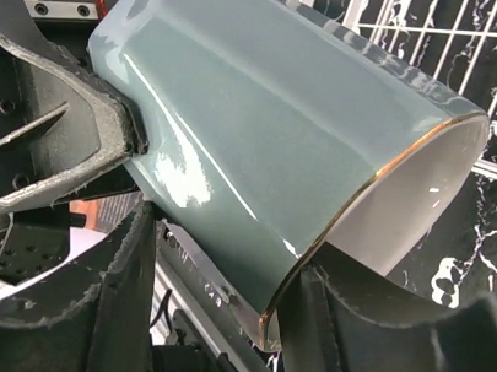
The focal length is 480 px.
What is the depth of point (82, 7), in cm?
23.1
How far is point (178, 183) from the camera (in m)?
0.129
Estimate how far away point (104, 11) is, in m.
0.230
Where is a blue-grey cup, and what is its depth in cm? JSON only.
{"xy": [296, 138], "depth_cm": 11.0}
